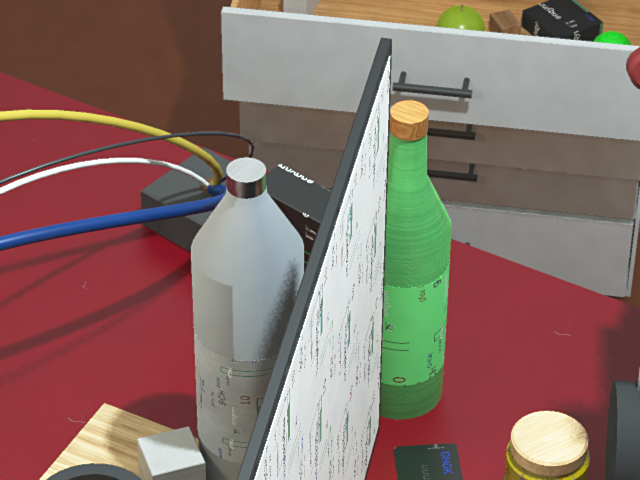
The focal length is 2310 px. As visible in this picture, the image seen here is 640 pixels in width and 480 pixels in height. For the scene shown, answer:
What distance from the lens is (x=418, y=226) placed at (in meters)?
1.85

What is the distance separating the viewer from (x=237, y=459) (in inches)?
74.04

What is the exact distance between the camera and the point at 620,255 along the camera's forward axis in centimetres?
340.3

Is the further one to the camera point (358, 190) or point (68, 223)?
point (68, 223)

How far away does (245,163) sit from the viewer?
1.75 metres

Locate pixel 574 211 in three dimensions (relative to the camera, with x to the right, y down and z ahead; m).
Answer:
(0.371, -0.041, 3.364)

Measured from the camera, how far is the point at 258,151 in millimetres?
3384

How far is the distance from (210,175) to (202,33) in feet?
6.05

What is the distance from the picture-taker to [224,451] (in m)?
1.88

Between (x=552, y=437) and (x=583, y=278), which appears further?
(x=583, y=278)

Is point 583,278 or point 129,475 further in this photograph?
point 583,278

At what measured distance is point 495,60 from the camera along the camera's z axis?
9.711 ft

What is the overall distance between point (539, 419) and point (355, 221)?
0.34m

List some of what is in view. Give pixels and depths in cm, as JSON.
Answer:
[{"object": "block", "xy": [170, 456], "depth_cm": 188.2}, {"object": "bottle", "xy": [413, 272], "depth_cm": 187.4}]

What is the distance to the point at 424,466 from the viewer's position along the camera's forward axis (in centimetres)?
193.6

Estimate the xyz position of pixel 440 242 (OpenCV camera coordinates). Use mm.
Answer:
(98, 2, 1870)

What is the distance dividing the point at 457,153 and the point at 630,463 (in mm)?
1534

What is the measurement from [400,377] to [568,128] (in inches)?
44.24
